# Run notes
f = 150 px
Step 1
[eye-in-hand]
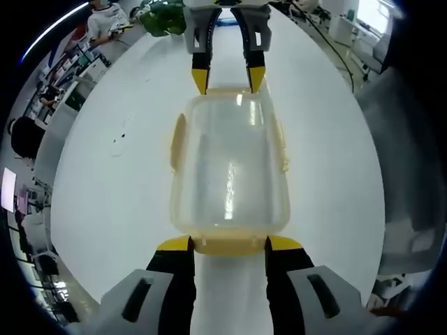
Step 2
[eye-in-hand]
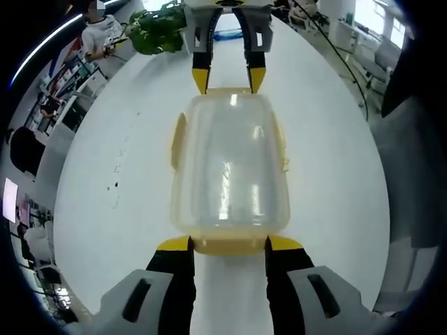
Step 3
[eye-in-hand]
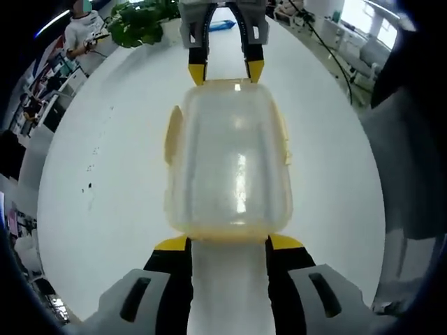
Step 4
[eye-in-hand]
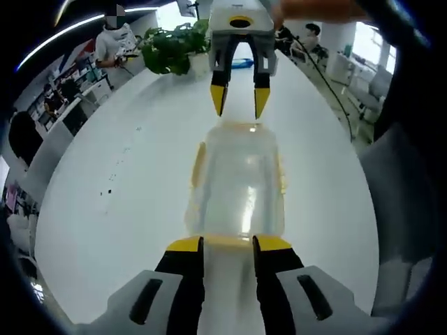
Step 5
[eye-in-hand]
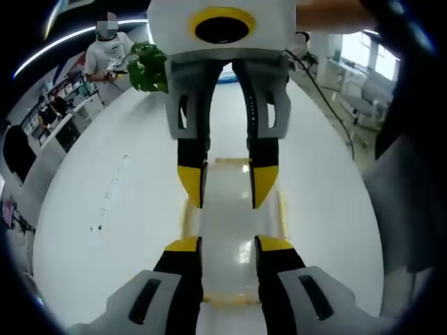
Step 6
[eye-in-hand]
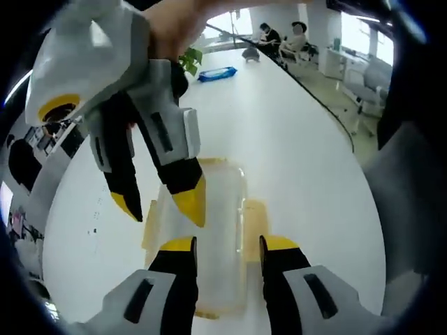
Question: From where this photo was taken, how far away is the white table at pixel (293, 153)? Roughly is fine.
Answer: 26 centimeters

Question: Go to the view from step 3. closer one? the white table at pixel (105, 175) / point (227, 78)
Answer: The white table at pixel (105, 175)

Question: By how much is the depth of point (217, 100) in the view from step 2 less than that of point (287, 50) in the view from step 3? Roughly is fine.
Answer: 13 centimeters

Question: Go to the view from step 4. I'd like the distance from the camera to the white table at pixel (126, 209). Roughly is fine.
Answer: 23 centimeters

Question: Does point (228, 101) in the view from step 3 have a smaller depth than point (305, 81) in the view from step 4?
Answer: Yes

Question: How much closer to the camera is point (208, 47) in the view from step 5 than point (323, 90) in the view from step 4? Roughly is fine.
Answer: 194 centimeters

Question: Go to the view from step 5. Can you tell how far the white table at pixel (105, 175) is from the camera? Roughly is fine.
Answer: 30 centimeters

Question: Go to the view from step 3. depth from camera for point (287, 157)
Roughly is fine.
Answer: 20 centimeters

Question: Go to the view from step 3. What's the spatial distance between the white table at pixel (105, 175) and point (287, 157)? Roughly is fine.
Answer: 32 centimeters

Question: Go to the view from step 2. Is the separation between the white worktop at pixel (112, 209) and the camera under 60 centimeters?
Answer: Yes

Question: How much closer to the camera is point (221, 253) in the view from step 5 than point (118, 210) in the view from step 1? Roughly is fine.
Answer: 4 centimeters

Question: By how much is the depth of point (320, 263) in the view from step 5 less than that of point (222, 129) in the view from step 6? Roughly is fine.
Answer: 18 centimeters

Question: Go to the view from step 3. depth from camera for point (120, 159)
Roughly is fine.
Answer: 22 centimeters

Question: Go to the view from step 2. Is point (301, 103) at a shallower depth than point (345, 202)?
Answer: No

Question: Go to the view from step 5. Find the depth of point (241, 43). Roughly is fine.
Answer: 6 centimeters

